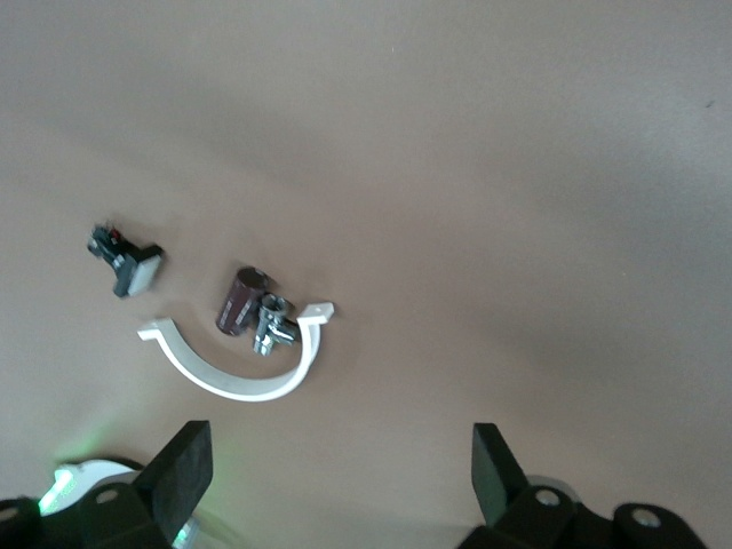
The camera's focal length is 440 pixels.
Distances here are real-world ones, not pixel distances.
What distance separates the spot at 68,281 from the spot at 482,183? 16.3 inches
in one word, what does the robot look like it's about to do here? grasping
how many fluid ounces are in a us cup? 8 fluid ounces
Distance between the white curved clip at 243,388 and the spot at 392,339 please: 6.5 inches
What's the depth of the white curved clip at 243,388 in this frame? 17.6 inches
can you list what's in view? there's a white curved piece, a dark brown cylinder, a shiny metal fitting, a small black and grey part, and black gripper fingers at the bottom.
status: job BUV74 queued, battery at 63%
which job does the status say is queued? the queued job is BUV74.
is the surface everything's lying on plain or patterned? plain, with soft shadows
